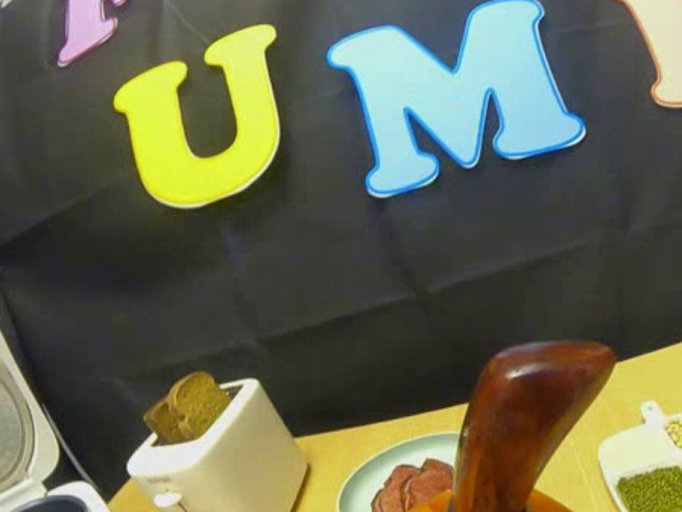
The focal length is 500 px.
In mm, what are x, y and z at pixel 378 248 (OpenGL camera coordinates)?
(61, 14, -793)

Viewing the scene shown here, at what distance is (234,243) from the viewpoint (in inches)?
33.42

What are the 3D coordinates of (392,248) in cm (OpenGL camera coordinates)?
(8.3, 1.4, -78.8)

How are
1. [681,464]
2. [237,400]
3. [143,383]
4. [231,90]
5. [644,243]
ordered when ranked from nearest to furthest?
[681,464], [237,400], [644,243], [231,90], [143,383]

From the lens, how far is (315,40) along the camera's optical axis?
0.782 metres

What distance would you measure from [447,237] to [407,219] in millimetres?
72

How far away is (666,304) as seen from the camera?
67.2 cm

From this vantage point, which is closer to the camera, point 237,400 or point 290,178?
point 237,400

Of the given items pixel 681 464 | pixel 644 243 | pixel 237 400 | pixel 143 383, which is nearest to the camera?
pixel 681 464

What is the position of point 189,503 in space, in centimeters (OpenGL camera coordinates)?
(-18.2, -28.4, -43.7)

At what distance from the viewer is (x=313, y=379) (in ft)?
2.792

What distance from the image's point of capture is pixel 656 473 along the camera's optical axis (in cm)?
35.3

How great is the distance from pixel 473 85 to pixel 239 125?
15.83 inches

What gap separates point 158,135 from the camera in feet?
2.787

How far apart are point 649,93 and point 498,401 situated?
2.631ft

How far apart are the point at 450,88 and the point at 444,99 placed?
0.023 m

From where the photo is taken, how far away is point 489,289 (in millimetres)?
755

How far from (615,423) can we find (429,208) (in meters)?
0.461

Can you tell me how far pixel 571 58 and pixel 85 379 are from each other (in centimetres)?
118.2

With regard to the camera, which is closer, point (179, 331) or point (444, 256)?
point (444, 256)

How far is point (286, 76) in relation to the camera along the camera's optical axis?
79.9 cm

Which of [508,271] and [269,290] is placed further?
[269,290]

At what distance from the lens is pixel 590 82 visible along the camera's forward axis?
26.44 inches
